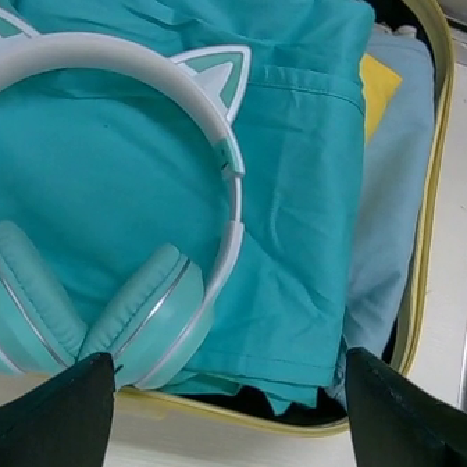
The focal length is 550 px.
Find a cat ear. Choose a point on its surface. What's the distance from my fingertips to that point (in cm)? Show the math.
Where the fingertips would meet: pixel (229, 361), depth ~ 14.9 cm
Cat ear: pixel (220, 67), depth ~ 32.1 cm
Ahead = object depth - fingertip depth = 32.1 - 14.9 = 17.2 cm
Right of the fingertips ~ -1.2 cm
Down from the fingertips ~ -15.0 cm
Straight-line distance = sqrt(ahead**2 + right**2 + down**2) = sqrt(17.2**2 + (-1.2)**2 + (-15.0)**2) = 22.9 cm
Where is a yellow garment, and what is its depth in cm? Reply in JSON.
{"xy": [380, 81], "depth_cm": 36.8}
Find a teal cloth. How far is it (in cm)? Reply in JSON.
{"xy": [84, 157], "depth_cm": 33.2}
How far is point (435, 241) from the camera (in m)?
0.553
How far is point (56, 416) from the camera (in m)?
0.104
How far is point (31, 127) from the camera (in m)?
0.321
